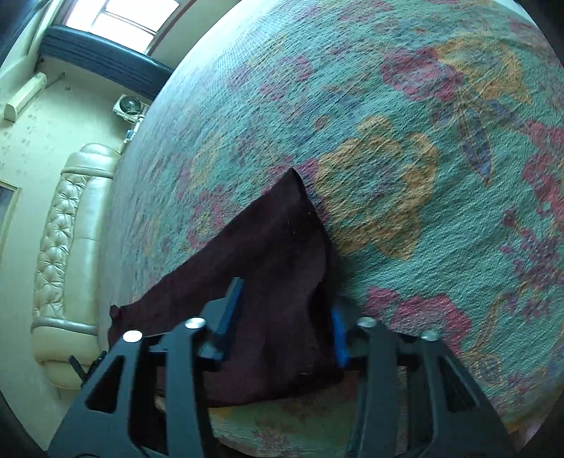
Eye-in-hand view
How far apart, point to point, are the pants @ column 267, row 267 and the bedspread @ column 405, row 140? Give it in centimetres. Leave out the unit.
11.7
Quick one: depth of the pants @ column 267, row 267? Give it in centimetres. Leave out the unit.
14.4
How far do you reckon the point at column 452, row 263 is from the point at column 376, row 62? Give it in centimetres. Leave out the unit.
15.3
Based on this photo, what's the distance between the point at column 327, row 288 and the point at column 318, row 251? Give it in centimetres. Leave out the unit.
2.1
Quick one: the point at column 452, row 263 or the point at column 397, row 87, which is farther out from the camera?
point at column 397, row 87
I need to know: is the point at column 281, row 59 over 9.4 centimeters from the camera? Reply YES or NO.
YES
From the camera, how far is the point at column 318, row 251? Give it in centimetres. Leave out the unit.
12.3
